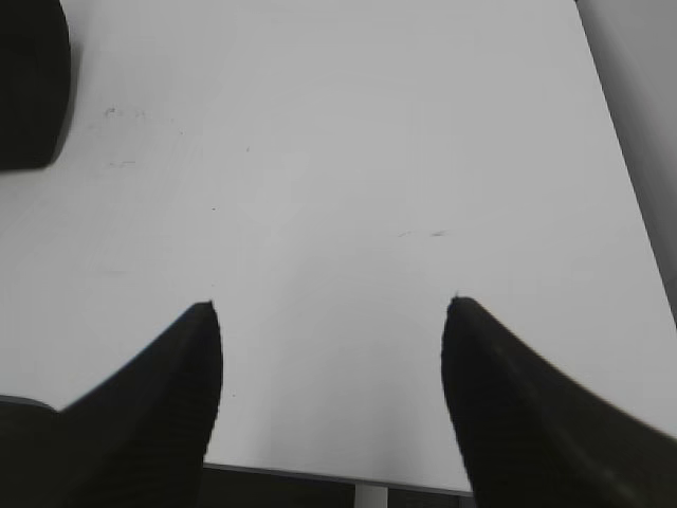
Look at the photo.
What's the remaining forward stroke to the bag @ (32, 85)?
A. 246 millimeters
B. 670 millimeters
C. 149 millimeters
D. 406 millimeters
A.
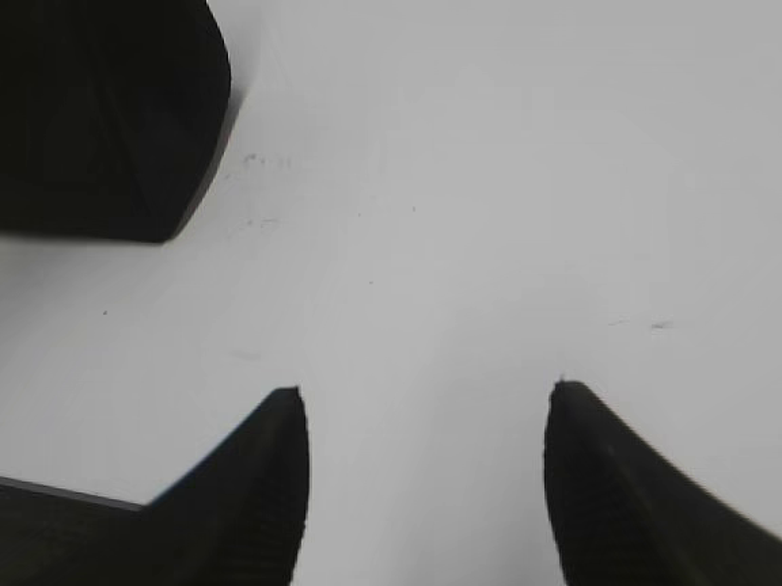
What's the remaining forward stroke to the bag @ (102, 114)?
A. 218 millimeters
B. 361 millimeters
A.
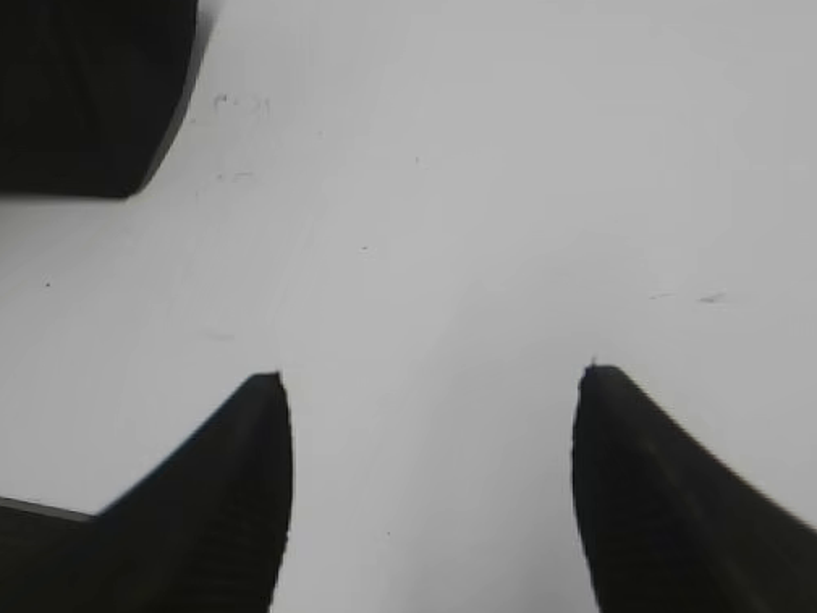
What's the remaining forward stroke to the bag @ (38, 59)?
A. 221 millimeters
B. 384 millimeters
A.
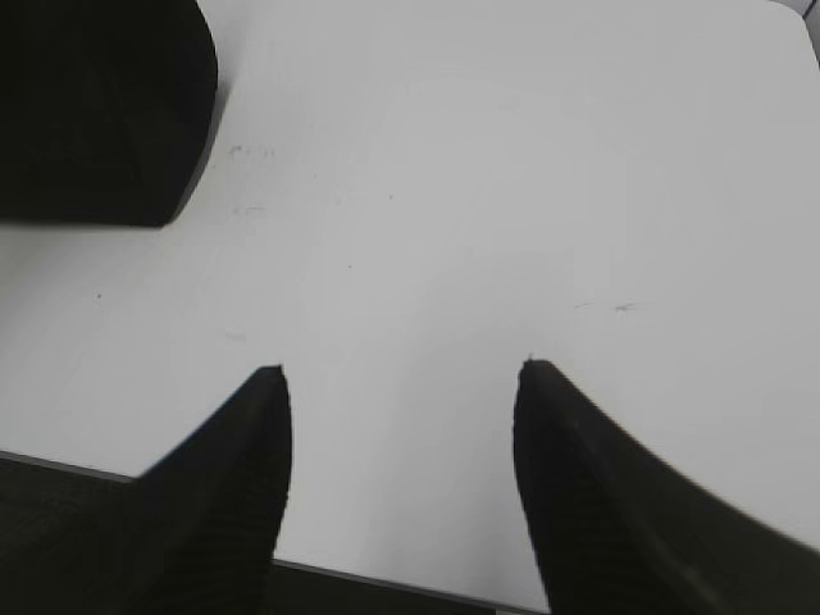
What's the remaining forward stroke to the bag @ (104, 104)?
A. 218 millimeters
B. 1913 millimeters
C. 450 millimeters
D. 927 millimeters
A.
